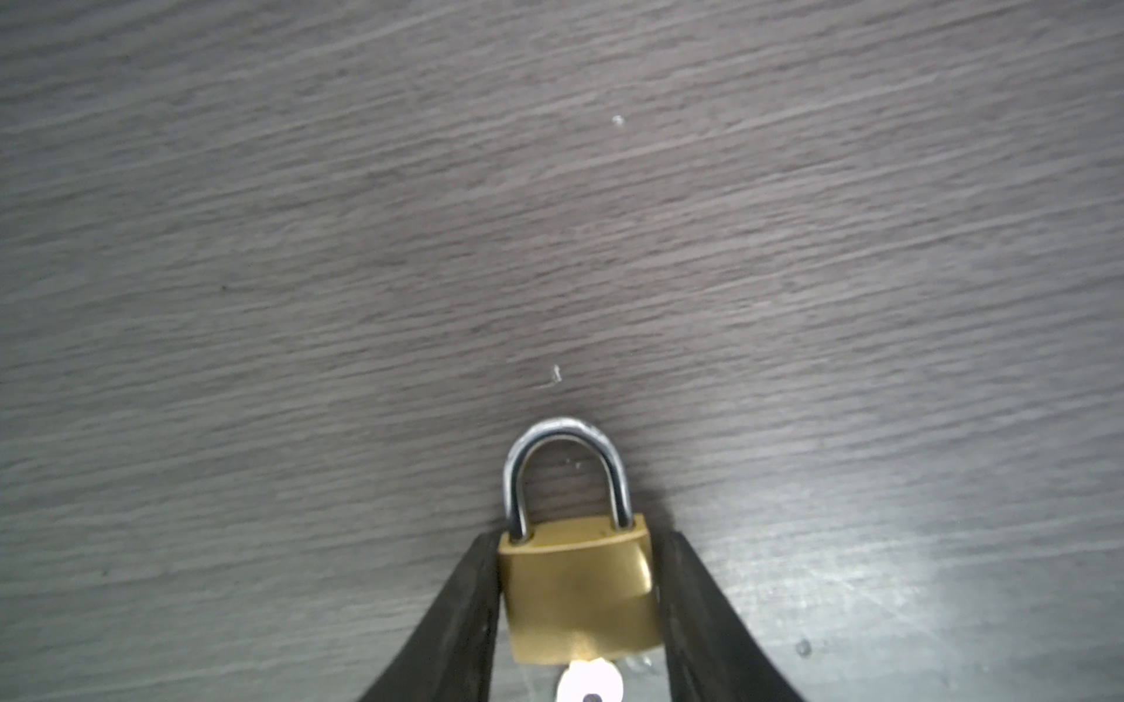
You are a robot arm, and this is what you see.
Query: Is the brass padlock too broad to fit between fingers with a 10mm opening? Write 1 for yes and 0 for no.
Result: 1
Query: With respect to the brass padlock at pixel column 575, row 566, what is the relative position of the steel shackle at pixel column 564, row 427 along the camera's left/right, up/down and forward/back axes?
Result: 3mm to the left, 27mm up, 5mm forward.
